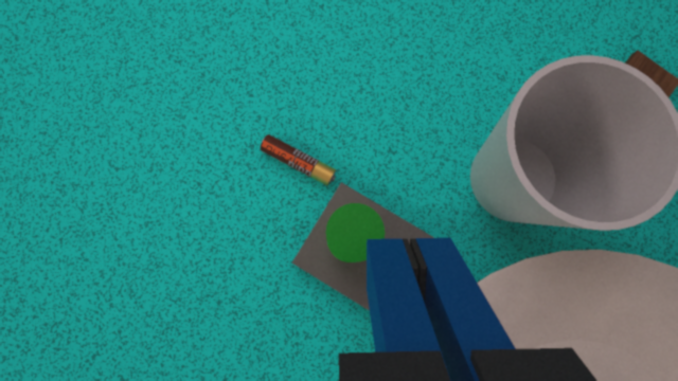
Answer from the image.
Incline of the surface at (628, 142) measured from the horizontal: 82°
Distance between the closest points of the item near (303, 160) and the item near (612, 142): 3.0 in
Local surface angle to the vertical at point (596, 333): 70°
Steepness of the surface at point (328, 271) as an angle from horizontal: 0°
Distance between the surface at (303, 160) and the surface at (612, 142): 6.0 in
